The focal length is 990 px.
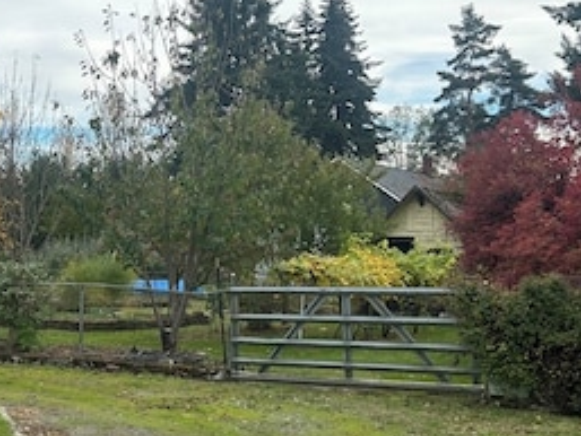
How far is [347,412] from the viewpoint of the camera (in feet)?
38.6

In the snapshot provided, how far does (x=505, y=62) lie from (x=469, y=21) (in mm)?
3646

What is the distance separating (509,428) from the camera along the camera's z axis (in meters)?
10.7

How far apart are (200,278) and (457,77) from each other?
1807 inches

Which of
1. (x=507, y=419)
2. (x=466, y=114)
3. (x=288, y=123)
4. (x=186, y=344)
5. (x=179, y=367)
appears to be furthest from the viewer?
(x=466, y=114)

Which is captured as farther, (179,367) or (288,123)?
(288,123)

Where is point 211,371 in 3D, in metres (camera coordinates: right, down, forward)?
(-1.20, 2.29, 14.82)

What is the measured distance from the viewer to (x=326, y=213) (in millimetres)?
25684

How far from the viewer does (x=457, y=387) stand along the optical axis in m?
12.9

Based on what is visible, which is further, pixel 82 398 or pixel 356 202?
pixel 356 202

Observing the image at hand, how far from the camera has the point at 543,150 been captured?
18606mm

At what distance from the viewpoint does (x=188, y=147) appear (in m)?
16.4

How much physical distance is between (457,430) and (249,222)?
7.28 metres

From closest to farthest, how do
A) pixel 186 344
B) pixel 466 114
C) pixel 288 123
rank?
pixel 186 344
pixel 288 123
pixel 466 114

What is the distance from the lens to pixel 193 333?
2063 centimetres

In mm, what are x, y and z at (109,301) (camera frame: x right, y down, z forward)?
(-4188, 1926, 22676)

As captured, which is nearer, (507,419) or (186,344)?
(507,419)

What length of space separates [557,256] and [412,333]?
254 centimetres

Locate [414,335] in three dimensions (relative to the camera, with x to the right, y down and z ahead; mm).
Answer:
(1899, 1806, 15516)

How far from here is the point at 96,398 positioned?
41.1 ft

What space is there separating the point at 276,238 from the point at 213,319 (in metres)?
2.64

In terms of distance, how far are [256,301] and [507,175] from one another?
581 centimetres

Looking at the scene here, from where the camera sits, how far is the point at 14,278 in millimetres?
16555
